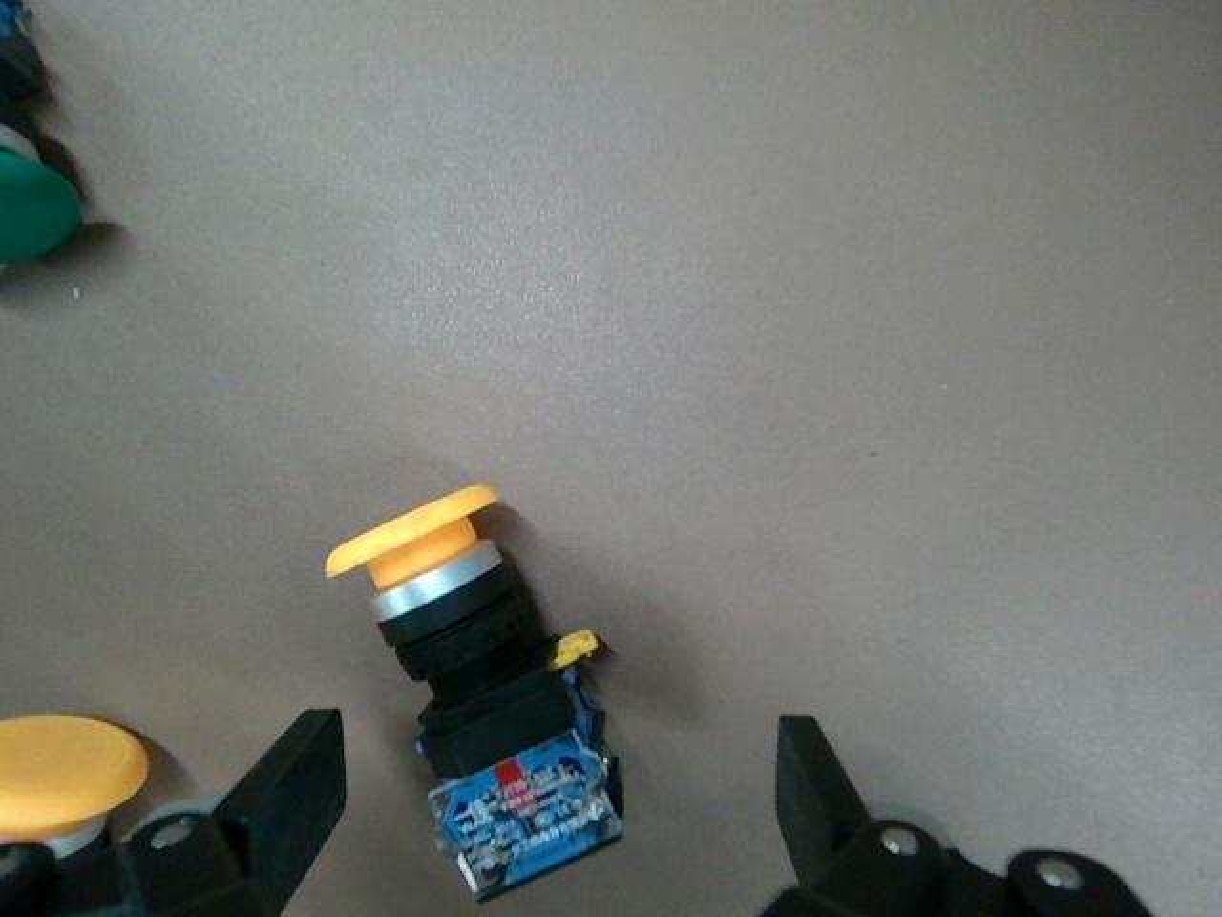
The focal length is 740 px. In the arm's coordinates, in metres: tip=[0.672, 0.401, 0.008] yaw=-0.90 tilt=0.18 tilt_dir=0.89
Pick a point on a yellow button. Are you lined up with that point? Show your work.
Yellow button: at (69, 768)
Going straight down, the gripper lands at: (567, 730)
Error right in the picture ~ -0.107 m
Error up in the picture ~ -0.006 m
Picture right, in the arm's axes = (cos(yaw), sin(yaw)) = (cos(-0.90), sin(-0.90)) = (0.622, -0.783)
Picture up, in the arm's axes = (-sin(yaw), cos(yaw)) = (0.783, 0.622)
Move = error right * picture right + error up * picture up = -0.107 * (0.622, -0.783) + (-0.006) * (0.783, 0.622) = (-0.071, 0.080) m
New position = tip + move = (0.672, 0.401) + (-0.071, 0.080) = (0.601, 0.481) m
Length of the move = sqrt((-0.071)**2 + 0.080**2) = 0.107 m
Lined up (within 0.02 m)? 0.107 >= 0.02, so no
